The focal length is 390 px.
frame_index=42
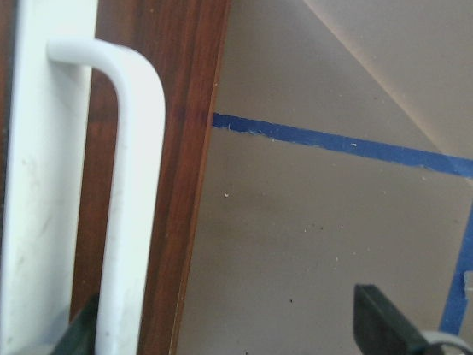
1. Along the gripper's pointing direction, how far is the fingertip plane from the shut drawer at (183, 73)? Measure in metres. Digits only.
0.057
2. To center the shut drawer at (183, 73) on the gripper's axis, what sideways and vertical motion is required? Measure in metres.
left 0.021 / up 0.094
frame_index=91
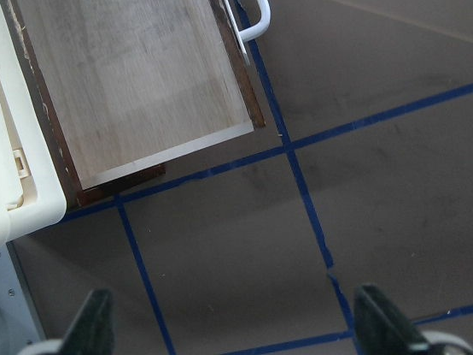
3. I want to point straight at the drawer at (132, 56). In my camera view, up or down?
up
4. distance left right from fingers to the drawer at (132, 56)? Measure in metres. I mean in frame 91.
left 0.079
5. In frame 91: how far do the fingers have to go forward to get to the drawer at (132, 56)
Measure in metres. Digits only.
0.230
